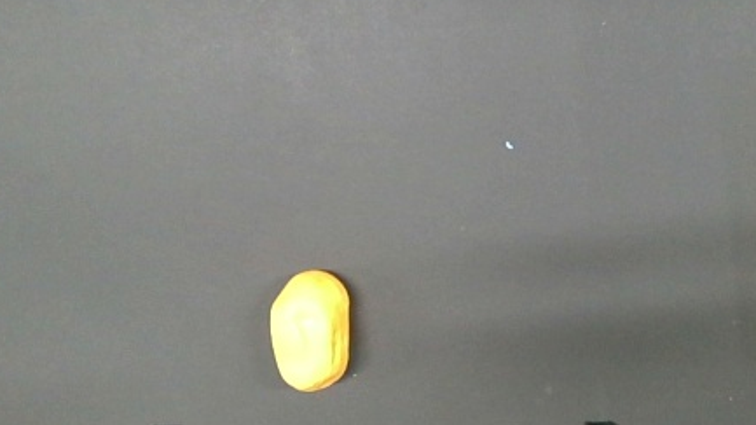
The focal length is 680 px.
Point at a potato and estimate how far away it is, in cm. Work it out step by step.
Position in the image: (309, 331)
Endpoints: (310, 270), (310, 392)
Size in pixels = 392 − 270 = 122 px
Physical size ≈ 9.3 cm
Depth = focal length × physical size ÷ size in pixels = 680 × 9.3 ÷ 122 = 51.8 cm
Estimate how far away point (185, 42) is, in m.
0.52
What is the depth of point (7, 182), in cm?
54.9
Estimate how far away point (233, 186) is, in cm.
54.1
